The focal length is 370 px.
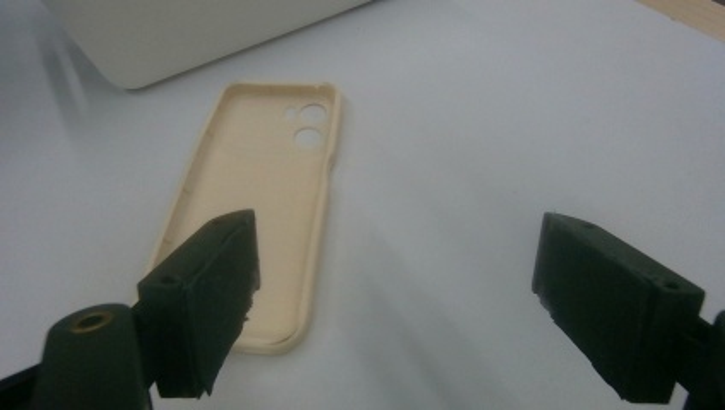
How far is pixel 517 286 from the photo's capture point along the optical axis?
0.177 m

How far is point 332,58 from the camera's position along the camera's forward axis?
271mm

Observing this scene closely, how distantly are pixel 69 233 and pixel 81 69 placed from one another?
147mm

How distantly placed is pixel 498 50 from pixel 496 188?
12.5 cm

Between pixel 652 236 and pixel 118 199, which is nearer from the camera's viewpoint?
pixel 652 236

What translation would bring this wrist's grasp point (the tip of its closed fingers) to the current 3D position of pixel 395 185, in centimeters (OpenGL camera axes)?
(1.0, 1.7, -9.8)

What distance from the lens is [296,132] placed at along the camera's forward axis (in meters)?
0.234

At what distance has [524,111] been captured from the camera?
0.237 meters

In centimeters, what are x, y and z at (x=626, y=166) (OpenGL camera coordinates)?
(15.2, 2.2, -21.2)

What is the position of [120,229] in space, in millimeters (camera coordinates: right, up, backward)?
(-131, -14, -201)

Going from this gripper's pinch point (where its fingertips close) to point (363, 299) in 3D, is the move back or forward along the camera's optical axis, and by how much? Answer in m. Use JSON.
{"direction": "forward", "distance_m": 0.064}

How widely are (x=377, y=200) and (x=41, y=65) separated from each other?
280 mm

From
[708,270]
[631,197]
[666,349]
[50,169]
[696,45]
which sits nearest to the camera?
[666,349]

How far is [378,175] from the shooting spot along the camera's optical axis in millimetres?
214

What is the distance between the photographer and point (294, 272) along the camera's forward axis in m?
0.184

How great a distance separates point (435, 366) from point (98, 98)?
0.277 m

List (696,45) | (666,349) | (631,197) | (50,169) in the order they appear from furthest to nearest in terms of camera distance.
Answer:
(696,45)
(50,169)
(631,197)
(666,349)

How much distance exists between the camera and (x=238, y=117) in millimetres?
242

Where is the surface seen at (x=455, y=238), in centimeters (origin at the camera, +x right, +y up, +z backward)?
(4.8, -1.7, -19.2)

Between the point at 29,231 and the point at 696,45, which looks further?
the point at 696,45

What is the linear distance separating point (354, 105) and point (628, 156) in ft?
0.549

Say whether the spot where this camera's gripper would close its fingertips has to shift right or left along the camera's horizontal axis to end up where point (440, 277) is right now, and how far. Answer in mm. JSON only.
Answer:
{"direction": "right", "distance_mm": 29}

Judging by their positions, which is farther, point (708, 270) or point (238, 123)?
point (238, 123)

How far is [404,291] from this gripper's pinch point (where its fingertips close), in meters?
0.075

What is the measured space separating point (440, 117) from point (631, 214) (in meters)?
0.119

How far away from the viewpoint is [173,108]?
0.819 feet

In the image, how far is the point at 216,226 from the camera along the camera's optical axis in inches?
3.45
